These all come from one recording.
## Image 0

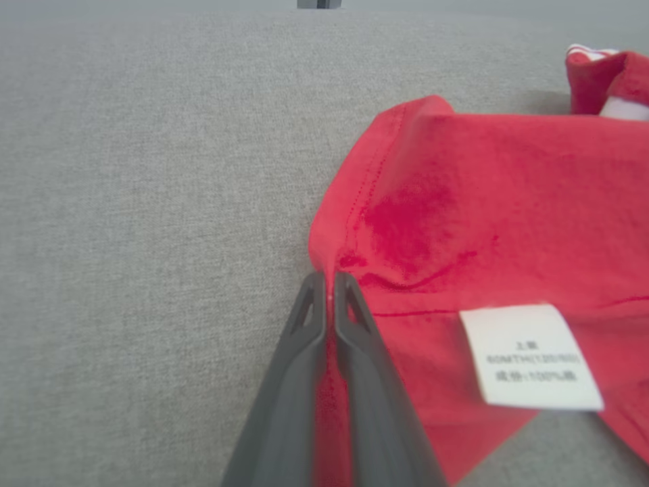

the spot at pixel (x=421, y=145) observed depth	0.117 m
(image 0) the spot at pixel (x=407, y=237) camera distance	0.119 m
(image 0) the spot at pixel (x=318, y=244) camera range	0.119 m
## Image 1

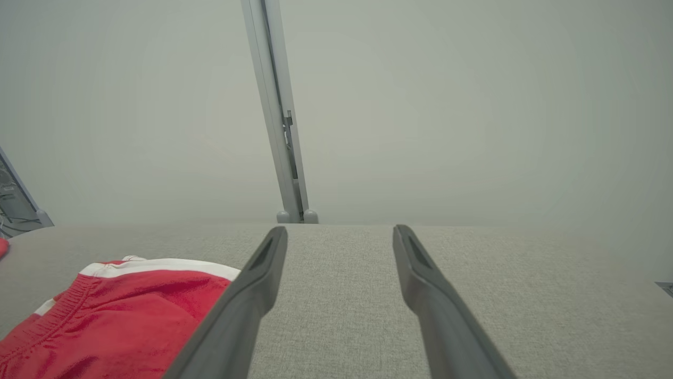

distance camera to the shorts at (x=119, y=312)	0.199 m
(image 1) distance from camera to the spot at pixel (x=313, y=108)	0.620 m
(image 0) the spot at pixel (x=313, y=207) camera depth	0.144 m
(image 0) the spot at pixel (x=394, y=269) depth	0.119 m
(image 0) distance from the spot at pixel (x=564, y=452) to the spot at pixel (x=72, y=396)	0.161 m
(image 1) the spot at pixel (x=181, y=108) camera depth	0.666 m
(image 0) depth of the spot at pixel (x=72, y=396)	0.099 m
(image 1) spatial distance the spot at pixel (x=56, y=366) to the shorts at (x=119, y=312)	0.049 m
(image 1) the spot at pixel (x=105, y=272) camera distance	0.231 m
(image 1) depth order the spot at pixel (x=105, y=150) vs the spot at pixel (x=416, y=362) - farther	the spot at pixel (x=105, y=150)
